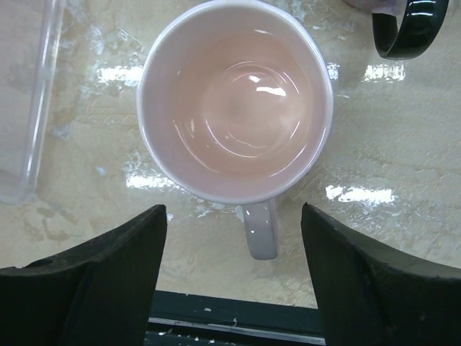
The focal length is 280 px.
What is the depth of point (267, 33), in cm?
12.5
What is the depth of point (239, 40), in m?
0.14
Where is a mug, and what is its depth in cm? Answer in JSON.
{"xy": [217, 19], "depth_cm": 12.1}
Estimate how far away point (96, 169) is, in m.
0.24
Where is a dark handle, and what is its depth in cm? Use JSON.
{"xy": [407, 42], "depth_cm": 12.3}
